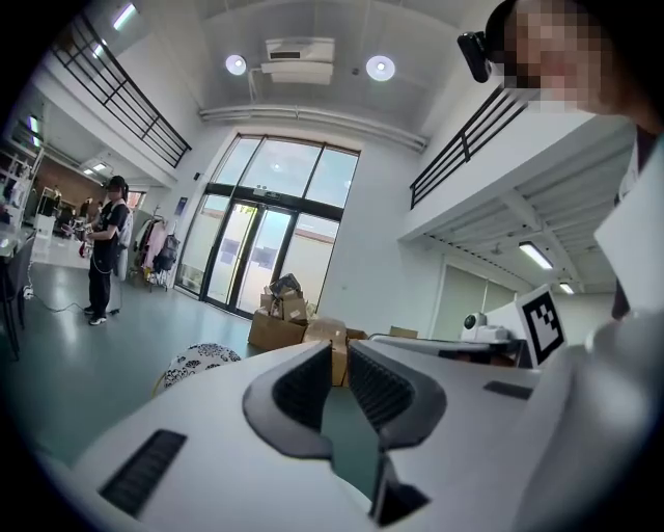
For this image, determine the depth of the spot at pixel (429, 323).
2.76 meters

what is distance of the spot at pixel (206, 268) to the camera
2.84 meters

Guess how far the spot at pixel (431, 317) is from the lens.
2.78 meters

